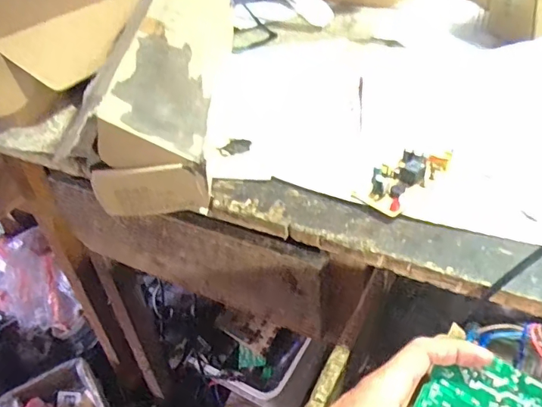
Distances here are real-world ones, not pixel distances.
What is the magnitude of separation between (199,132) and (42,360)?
3.372 feet

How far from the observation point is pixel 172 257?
0.62m

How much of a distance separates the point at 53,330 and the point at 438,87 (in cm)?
105.8

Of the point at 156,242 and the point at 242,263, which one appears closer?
the point at 242,263

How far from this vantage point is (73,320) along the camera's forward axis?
3.847 feet

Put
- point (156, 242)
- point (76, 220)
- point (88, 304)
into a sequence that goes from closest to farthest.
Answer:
1. point (156, 242)
2. point (76, 220)
3. point (88, 304)

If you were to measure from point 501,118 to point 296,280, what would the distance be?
280 millimetres

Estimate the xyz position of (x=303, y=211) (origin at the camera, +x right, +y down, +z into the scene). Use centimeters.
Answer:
(3.0, 0.8, 44.5)

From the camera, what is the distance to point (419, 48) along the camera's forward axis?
66.4cm

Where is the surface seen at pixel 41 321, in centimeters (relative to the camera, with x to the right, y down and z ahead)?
(-56.4, 29.0, 117.3)

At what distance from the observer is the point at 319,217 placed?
43.7 cm

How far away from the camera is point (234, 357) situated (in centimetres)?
95.0

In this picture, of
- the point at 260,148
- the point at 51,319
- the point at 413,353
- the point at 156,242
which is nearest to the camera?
the point at 413,353

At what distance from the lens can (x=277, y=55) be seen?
2.215 ft

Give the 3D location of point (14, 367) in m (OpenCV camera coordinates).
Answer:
(-0.659, 0.419, 1.221)

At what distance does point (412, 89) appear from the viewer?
598 millimetres

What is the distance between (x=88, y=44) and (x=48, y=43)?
0.08 metres

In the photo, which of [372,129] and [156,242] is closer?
[372,129]

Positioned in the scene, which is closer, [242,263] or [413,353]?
[413,353]

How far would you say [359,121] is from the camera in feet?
1.80

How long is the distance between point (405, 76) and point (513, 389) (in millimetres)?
402

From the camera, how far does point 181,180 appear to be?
42.5 centimetres

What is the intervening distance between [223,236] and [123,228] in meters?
0.18
